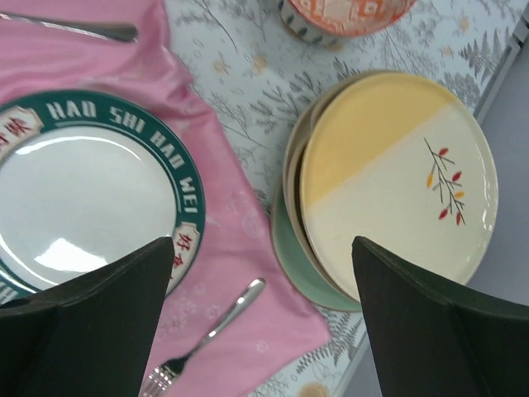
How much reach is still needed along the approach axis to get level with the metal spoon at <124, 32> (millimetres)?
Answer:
217 millimetres or so.
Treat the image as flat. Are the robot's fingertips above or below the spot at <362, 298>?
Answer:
In the image, the robot's fingertips are above the spot at <362, 298>.
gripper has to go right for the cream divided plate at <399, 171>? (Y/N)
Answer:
Y
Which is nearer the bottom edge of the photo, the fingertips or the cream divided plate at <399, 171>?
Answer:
The fingertips are nearer the bottom of the photo than the cream divided plate at <399, 171>.
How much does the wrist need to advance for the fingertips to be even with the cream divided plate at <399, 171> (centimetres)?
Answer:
I'd say 12.3 centimetres.
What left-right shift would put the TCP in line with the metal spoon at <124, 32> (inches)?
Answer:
Estimate: 4.9 inches left.
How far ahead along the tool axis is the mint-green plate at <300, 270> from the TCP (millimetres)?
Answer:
About 74 millimetres along the axis.
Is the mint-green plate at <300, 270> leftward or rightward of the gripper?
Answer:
Right, that's it.
